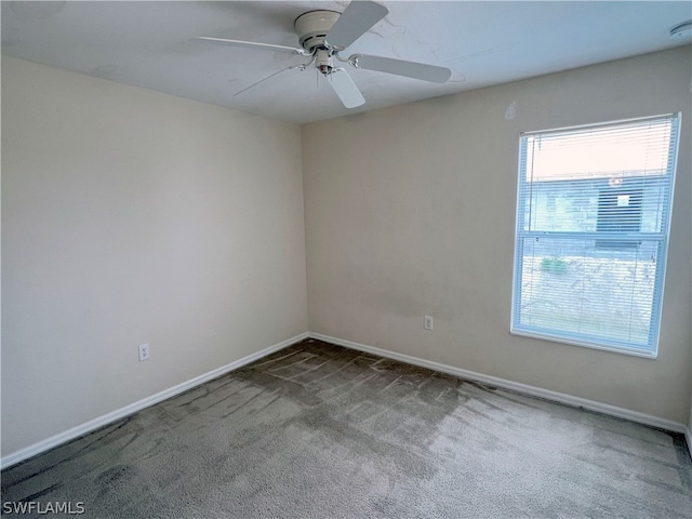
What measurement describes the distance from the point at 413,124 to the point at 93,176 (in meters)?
2.49

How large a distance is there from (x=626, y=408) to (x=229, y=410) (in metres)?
2.82

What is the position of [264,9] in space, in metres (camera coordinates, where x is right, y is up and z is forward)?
(-0.37, 1.12, 1.59)

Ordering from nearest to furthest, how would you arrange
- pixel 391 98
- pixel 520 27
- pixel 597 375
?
pixel 520 27, pixel 597 375, pixel 391 98

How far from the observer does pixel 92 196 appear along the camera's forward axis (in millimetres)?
2387

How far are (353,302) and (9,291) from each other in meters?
2.68

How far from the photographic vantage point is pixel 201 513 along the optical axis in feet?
5.75

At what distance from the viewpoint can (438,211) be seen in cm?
309

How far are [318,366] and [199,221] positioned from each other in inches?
67.8

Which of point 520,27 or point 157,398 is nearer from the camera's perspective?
point 520,27

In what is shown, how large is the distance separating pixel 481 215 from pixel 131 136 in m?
2.72

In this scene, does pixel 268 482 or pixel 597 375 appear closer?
pixel 268 482

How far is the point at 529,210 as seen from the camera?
270cm

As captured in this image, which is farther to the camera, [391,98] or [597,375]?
[391,98]

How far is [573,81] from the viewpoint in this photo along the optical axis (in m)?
2.40

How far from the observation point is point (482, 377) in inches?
119

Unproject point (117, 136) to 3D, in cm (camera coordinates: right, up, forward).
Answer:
(-160, 86, 248)

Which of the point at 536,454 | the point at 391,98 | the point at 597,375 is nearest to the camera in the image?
the point at 536,454

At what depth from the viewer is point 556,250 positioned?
8.60ft

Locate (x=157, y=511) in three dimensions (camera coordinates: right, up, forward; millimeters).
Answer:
(-942, -1261, 1765)

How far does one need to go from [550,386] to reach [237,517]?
2.34 m

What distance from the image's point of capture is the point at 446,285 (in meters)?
3.13

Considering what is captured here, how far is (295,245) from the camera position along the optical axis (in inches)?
156
